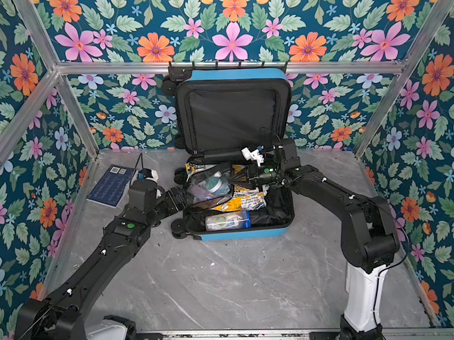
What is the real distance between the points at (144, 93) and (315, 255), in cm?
83.6
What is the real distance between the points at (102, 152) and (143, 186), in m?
0.708
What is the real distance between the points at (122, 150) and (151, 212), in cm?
66.4
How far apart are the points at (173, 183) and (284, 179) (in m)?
0.497
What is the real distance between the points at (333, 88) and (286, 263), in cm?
66.1
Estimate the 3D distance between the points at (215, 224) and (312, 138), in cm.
62.0
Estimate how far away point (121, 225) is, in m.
0.601
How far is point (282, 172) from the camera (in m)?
0.767
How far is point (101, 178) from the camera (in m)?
1.117
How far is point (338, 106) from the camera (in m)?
1.088
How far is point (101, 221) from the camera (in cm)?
100.7
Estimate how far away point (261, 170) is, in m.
0.821
